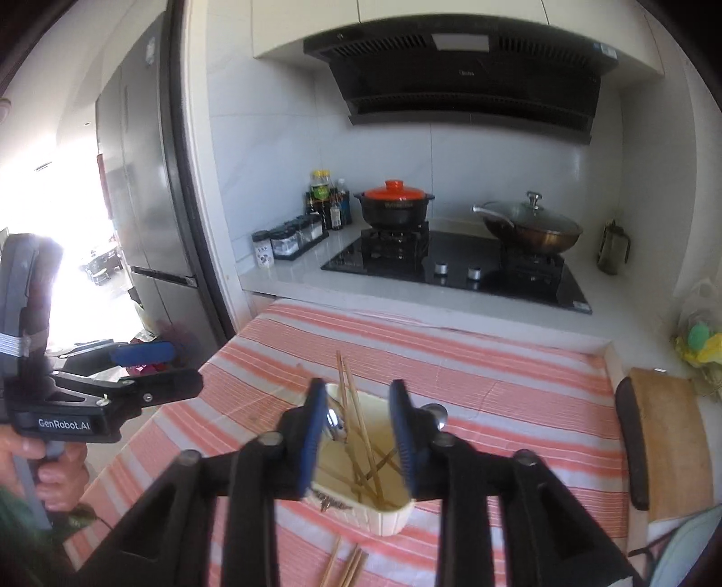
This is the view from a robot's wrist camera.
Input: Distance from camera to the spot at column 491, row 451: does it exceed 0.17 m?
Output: yep
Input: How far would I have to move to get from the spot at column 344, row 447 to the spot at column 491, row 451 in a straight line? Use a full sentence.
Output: The segment joining the spot at column 344, row 447 and the spot at column 491, row 451 has a length of 0.226 m.
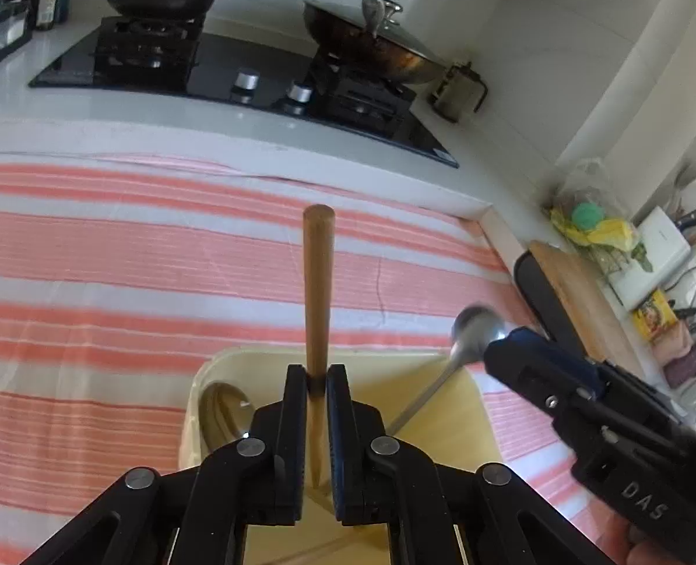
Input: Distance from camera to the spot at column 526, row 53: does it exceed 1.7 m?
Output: nope
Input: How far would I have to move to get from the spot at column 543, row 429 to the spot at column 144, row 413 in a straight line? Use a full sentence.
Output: The segment joining the spot at column 543, row 429 and the spot at column 144, row 413 has a length of 0.450 m.
